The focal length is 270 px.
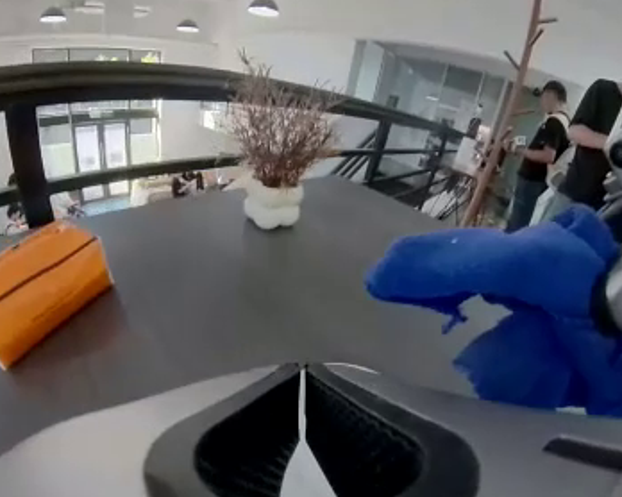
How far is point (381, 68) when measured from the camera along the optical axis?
4303 mm

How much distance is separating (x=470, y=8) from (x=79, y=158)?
328.94 inches

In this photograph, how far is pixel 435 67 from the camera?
394.4 cm

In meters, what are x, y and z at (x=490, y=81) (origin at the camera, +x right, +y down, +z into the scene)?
(2.997, -2.711, 3.563)

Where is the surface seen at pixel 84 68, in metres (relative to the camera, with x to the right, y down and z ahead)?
(-0.427, -0.338, 0.355)

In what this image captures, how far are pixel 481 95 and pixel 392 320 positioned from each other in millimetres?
5141

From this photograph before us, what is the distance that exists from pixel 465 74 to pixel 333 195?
4807mm

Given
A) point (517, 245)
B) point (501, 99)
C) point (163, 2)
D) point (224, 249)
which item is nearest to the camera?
point (517, 245)

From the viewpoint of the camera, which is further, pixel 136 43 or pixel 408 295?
pixel 136 43

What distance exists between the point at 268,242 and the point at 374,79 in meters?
5.22

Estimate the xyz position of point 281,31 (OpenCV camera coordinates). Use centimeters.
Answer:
(-57.7, -452.3, 464.9)

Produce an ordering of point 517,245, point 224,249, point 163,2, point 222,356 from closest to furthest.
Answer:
point 517,245 < point 222,356 < point 224,249 < point 163,2

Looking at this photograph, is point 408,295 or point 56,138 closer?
point 408,295

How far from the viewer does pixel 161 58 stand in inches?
203.34

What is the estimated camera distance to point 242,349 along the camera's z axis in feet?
0.89

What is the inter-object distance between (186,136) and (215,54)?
238.7cm

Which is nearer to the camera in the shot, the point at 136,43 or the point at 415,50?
the point at 415,50

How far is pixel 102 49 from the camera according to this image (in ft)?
13.57

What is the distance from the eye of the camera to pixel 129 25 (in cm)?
415.5

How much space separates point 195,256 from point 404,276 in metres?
0.35

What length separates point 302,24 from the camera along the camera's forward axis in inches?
170.01

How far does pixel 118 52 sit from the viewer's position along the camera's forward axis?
14.559 ft

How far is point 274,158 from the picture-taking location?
16.53 inches
